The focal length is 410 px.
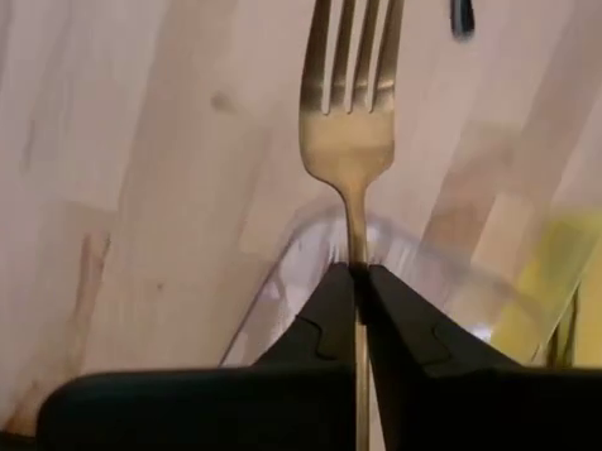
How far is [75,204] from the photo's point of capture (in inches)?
12.19

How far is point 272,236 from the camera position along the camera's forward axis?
32.2 cm

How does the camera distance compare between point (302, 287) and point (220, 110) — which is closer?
point (220, 110)

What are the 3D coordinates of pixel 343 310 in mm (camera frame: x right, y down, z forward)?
(8, 16, 78)

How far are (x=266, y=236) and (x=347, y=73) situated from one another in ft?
0.75

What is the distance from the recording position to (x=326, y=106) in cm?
10.2

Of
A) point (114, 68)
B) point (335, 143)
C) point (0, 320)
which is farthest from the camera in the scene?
point (0, 320)

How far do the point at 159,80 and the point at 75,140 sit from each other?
0.08 meters

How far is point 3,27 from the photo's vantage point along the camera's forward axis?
0.934 ft

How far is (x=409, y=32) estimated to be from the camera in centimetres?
29.8

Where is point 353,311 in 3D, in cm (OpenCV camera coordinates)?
(1.0, 1.6, 7.8)

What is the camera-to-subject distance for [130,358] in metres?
0.34

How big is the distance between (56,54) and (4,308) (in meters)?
0.20

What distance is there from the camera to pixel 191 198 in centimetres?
31.3

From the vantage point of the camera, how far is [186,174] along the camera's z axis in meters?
0.31

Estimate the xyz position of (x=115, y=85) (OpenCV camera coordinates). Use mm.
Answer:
(-131, -99, 295)

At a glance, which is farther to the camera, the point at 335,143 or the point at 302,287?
the point at 302,287

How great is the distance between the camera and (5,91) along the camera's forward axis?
0.29m

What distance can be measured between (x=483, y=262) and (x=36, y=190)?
353 millimetres

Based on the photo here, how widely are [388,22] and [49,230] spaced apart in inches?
11.90

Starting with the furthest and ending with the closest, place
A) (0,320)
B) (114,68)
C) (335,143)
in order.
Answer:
(0,320), (114,68), (335,143)

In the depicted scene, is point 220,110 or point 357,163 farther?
point 220,110

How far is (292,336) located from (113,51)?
0.962 ft
